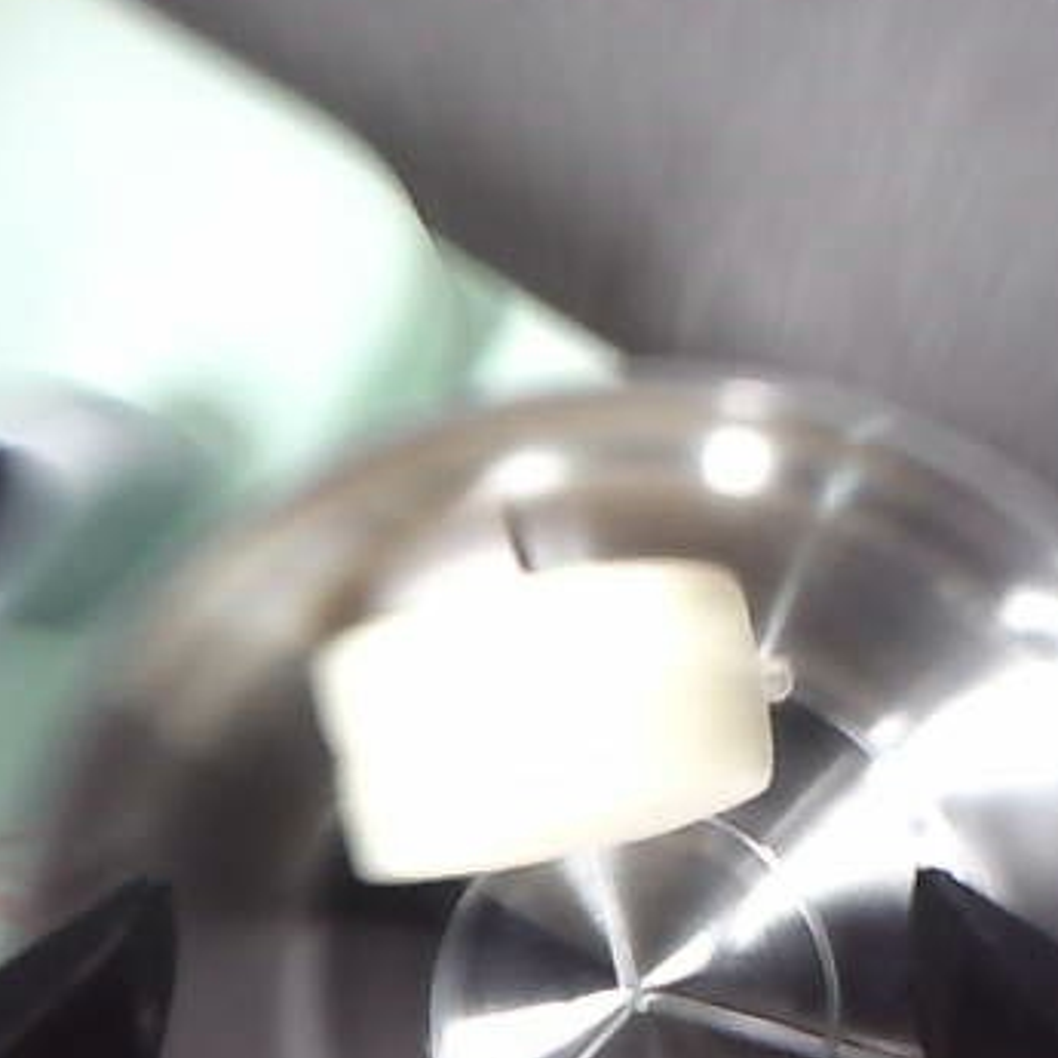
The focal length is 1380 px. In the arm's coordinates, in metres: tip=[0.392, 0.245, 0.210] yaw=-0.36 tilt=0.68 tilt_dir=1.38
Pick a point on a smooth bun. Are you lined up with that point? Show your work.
Smooth bun: at (547, 716)
Spot straight below the gripper: (619, 959)
Error right in the image ≈ -0.005 m
Error up in the image ≈ 0.027 m
Image right, in the arm's axes = (cos(yaw), sin(yaw)) = (cos(-0.36), sin(-0.36)) = (0.936, -0.352)
Image up, in the arm's axes = (-sin(yaw), cos(yaw)) = (0.352, 0.936)
Move = error right × image right + error up × image up = -0.005 × (0.936, -0.352) + 0.027 × (0.352, 0.936) = (0.005, 0.027) m
New position = tip + move = (0.392, 0.245) + (0.005, 0.027) = (0.397, 0.272) m
Distance to move = √(0.005² + 0.027²) = 0.027 m
Lined up (within 0.02 m)? 0.027 ≥ 0.02, so no
